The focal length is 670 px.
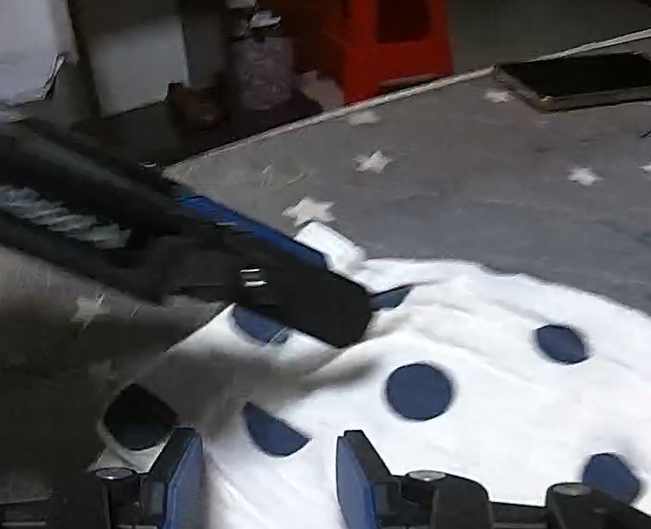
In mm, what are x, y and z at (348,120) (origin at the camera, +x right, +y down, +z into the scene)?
(16, -96, 438)

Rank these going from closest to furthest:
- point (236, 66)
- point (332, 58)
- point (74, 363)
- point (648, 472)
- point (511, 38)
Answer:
1. point (648, 472)
2. point (74, 363)
3. point (236, 66)
4. point (332, 58)
5. point (511, 38)

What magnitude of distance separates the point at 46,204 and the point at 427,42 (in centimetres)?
201.7

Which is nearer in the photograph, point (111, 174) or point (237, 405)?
point (111, 174)

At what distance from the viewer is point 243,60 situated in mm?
1770

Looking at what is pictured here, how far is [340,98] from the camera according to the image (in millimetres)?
2063

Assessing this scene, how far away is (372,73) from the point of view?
6.442 ft

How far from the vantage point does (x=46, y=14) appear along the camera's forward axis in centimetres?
168.3

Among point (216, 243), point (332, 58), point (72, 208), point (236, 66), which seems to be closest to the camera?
point (72, 208)

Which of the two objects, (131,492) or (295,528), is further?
(295,528)

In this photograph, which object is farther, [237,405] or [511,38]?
[511,38]

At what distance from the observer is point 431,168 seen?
381mm

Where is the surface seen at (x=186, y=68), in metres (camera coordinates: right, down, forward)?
(-0.420, -0.605, 1.952)

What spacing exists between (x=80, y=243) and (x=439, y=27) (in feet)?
6.64

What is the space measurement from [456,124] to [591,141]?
91 mm

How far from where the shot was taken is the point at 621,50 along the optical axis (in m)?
0.56

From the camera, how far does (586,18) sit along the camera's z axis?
2919mm

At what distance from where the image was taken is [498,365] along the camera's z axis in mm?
197

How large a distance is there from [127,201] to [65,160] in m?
0.01

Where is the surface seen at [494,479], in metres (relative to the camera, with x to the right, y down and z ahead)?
(0.047, 0.058, 0.170)

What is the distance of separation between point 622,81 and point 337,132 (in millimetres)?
241

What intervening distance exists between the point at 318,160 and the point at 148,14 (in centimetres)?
163.0

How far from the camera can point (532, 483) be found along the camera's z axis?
0.17 meters
